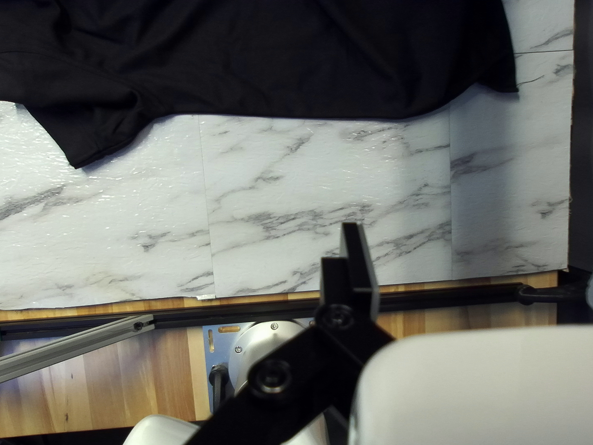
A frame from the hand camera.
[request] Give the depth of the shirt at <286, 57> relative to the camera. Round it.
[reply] Roughly 52 centimeters from the viewpoint.
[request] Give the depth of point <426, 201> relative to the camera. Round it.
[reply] Roughly 55 centimeters from the viewpoint.
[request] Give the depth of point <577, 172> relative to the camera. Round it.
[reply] Roughly 55 centimeters from the viewpoint.
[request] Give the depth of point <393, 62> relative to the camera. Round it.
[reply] Roughly 51 centimeters from the viewpoint.
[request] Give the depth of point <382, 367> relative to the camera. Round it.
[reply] Roughly 7 centimeters from the viewpoint.
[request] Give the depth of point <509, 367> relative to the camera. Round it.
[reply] Roughly 7 centimeters from the viewpoint.
